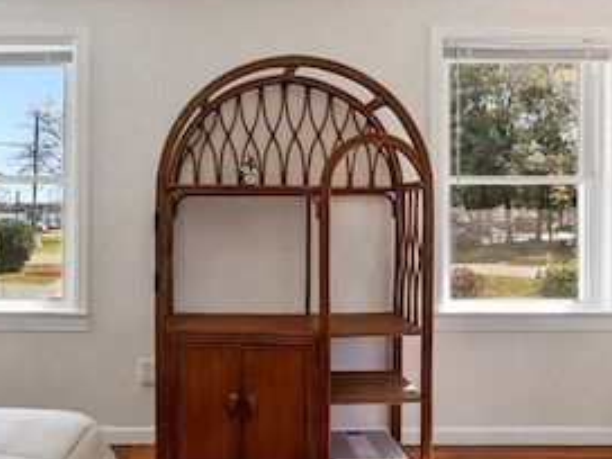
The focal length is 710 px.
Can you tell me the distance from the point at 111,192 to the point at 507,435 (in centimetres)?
247

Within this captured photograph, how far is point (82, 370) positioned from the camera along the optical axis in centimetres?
372

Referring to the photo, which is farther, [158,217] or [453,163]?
[453,163]

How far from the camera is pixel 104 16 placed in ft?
12.0

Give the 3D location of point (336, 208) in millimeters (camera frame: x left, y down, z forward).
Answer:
(-152, -117, 3770)

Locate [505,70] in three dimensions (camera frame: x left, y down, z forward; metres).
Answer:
(-1.08, -0.87, 3.93)

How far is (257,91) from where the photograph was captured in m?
3.68

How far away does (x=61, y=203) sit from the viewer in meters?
3.77

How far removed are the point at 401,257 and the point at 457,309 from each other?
0.48 m

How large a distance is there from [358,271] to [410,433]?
900 mm

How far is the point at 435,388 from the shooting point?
387 centimetres

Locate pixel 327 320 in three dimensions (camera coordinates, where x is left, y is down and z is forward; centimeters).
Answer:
(-9, 41, 326)

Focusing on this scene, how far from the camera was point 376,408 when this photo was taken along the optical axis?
3.85 meters

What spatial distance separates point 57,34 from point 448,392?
9.27 ft

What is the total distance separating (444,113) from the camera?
3.84 metres

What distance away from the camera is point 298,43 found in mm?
3732

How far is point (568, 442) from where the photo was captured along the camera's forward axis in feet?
12.9

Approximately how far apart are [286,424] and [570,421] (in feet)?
5.39

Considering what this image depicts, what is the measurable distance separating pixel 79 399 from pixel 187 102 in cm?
167
